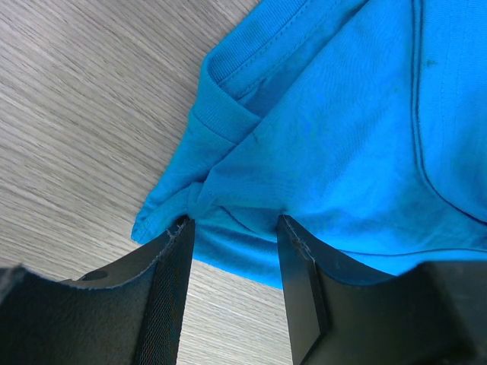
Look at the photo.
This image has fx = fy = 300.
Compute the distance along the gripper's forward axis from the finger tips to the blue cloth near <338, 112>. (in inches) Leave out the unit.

1.2

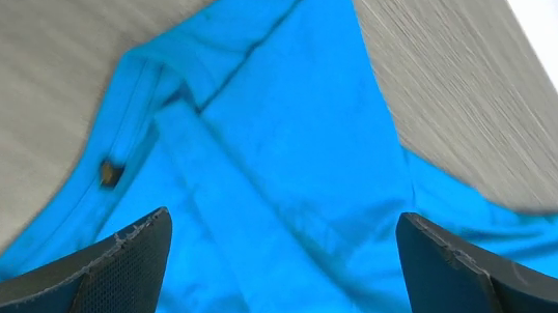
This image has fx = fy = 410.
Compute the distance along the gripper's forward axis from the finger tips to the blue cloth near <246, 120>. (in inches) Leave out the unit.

4.4

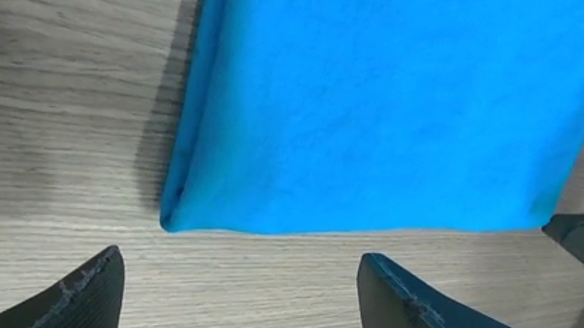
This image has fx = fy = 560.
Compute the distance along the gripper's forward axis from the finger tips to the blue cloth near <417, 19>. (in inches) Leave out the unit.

3.7

